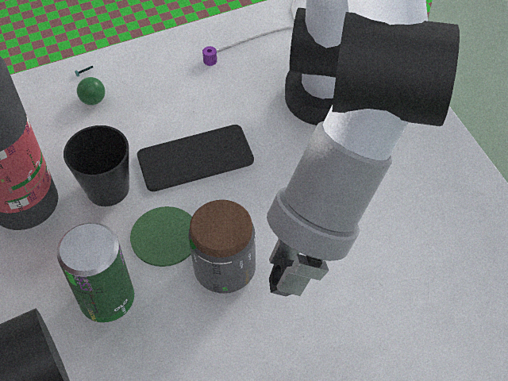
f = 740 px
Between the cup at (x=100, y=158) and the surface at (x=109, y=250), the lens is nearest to the surface at (x=109, y=250).
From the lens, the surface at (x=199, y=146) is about 100 cm away.
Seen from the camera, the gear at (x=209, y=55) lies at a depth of 108 cm.
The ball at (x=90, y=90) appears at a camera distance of 103 cm.
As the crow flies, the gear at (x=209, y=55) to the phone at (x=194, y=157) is 18 cm.
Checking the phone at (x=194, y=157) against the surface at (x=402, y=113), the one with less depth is the surface at (x=402, y=113).
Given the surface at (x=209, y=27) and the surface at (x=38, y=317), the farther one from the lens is the surface at (x=209, y=27).
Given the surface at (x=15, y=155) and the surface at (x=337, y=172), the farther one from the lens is the surface at (x=15, y=155).
